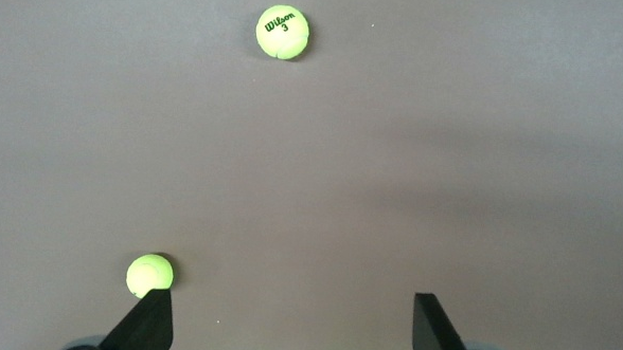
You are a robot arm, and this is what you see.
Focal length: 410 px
Query: How far apart sideways are the gripper tips and the tennis ball at (281, 26), and in what direction? Use m. Return JSON. Positive means right.
Result: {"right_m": -0.038}
Query: How far is the tennis ball at (281, 26) beyond where the jaws currently end, along the gripper axis? Use m. Return JSON.
Result: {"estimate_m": 0.377}
Query: Find how much the tennis ball at (281, 26) is above or below the end effector axis, per the wrist camera. Use m. Return JSON. Count up as positive.
Result: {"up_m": 0.201}
